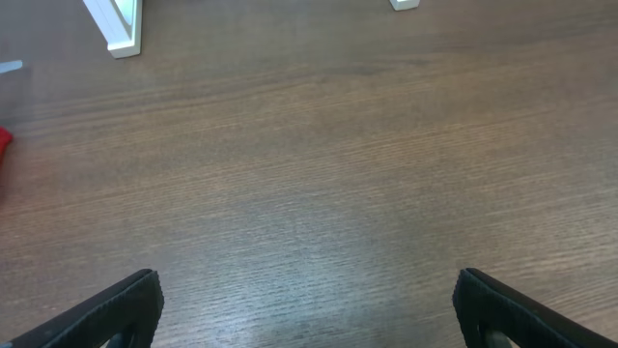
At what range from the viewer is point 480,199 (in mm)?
228

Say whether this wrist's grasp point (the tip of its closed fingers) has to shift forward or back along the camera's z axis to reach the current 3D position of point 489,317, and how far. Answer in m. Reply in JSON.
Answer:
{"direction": "back", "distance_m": 0.021}

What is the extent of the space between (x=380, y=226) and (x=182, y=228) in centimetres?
14.0

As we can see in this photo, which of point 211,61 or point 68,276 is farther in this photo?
point 211,61

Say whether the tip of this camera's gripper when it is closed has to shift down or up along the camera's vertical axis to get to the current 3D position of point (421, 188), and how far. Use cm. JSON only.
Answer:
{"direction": "up", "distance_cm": 2.2}

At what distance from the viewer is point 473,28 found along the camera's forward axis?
12.10 inches

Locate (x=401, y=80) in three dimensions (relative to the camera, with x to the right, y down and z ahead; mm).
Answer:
(83, -85, 280)

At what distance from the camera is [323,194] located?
9.20 inches

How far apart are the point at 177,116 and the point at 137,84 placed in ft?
0.189

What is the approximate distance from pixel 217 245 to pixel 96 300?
14.7 cm

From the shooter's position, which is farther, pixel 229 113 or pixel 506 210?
pixel 229 113

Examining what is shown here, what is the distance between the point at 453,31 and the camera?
12.05 inches

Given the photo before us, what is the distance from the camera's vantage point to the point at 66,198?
0.780 feet

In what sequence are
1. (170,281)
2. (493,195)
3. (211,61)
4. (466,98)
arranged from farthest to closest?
1. (211,61)
2. (466,98)
3. (493,195)
4. (170,281)

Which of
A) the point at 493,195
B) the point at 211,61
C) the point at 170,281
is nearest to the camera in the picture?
the point at 170,281

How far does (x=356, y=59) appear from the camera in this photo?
293 mm

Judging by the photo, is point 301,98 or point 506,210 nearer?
point 506,210

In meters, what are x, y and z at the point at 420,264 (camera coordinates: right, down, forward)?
(0.075, 0.059, 0.209)

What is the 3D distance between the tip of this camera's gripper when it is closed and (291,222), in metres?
0.126

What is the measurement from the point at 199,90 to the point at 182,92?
0.015m

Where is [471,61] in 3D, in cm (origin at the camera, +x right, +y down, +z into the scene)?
(15.1, -10.5, 28.8)

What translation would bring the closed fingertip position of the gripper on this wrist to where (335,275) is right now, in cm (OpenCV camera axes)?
(1.8, 3.5, 10.8)

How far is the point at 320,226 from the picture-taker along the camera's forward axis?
0.731ft

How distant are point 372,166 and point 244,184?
0.098 metres

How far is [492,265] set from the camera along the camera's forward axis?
0.207 meters

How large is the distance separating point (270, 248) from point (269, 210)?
0.028 metres

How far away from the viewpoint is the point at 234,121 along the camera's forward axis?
0.873 ft
